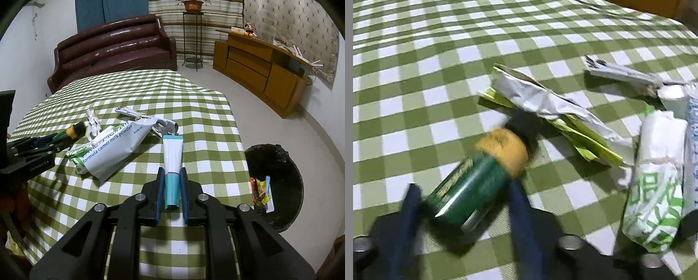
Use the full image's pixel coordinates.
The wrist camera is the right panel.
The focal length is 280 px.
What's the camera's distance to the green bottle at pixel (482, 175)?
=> 0.109 m.
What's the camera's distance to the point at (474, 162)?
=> 0.112 m.
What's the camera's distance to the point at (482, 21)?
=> 0.230 m.
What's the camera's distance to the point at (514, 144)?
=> 0.122 m.
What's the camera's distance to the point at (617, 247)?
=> 0.119 m.
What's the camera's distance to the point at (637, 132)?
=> 0.161 m.
